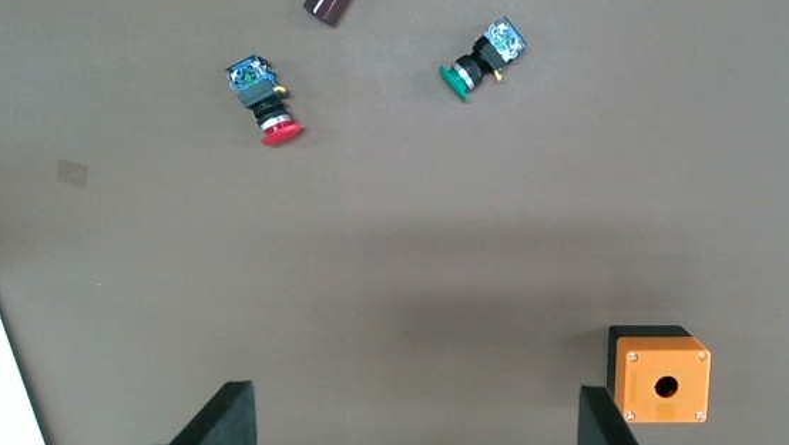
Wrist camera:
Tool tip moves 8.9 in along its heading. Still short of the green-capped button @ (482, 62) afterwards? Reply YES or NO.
YES.
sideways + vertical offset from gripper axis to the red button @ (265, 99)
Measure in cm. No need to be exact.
16 cm to the left, then 11 cm up.
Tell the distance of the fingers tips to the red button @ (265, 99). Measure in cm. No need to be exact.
Roughly 41 cm.
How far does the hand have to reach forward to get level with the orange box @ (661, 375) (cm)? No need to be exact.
Roughly 32 cm.
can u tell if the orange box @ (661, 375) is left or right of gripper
Right.
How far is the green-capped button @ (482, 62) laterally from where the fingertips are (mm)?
36 mm to the right.
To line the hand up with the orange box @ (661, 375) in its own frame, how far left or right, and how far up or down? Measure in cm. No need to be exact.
20 cm to the right, then 14 cm down.
